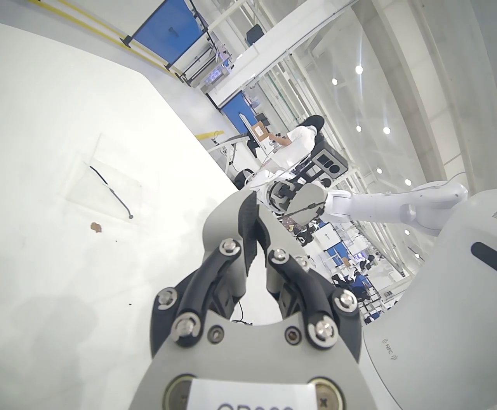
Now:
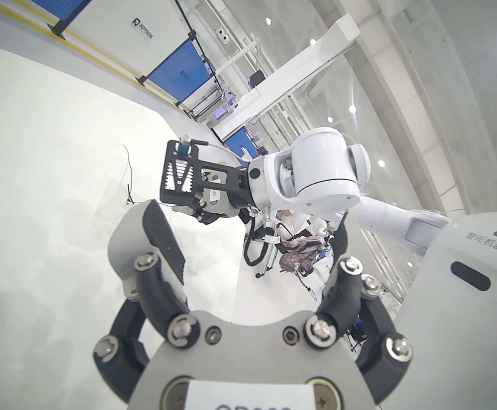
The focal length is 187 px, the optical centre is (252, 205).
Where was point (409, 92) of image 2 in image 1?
[420, 52]
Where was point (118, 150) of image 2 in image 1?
[94, 119]
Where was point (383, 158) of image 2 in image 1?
[388, 125]
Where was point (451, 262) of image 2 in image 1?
[471, 243]
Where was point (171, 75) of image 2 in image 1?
[158, 33]
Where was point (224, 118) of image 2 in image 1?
[220, 81]
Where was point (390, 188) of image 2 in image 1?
[394, 156]
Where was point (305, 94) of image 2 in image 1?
[308, 52]
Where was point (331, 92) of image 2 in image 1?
[336, 50]
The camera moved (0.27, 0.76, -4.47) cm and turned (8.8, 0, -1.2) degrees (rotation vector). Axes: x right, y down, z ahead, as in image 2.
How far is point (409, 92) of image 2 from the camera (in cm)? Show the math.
Match in image 1: (420, 52)
Lens distortion: too large to triangulate
Depth by eye ≈ 299.9 cm
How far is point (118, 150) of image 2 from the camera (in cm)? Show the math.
Match in image 1: (94, 119)
Lens distortion: too large to triangulate
Depth by eye ≈ 37.3 cm
